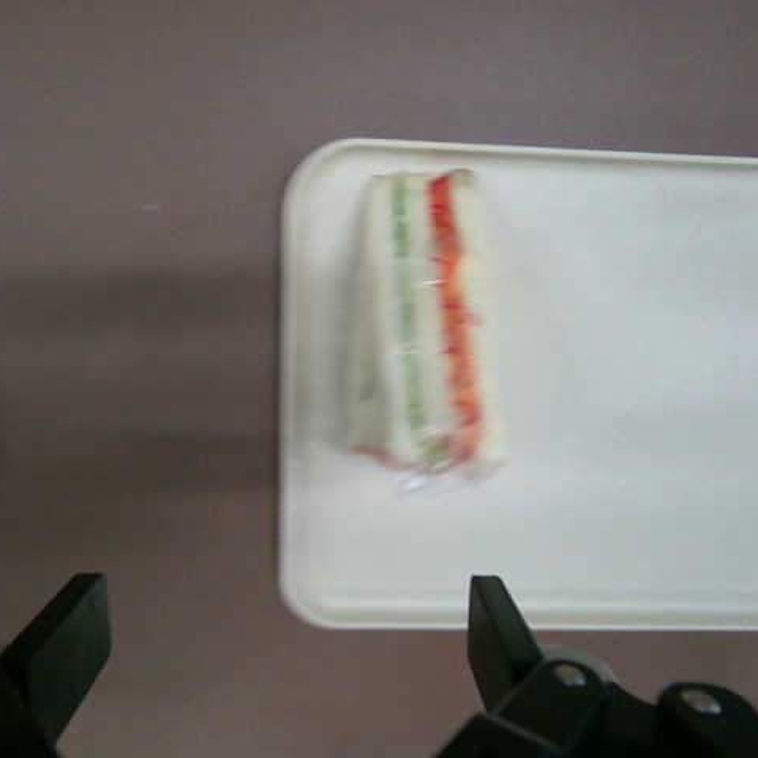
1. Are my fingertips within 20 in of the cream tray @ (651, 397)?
Yes.
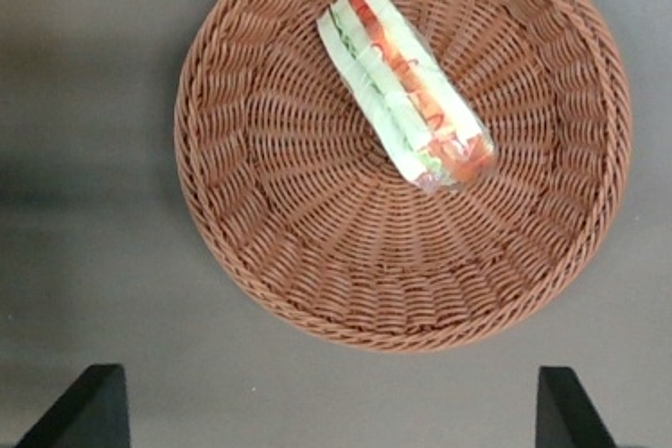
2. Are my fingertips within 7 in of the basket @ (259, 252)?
No.
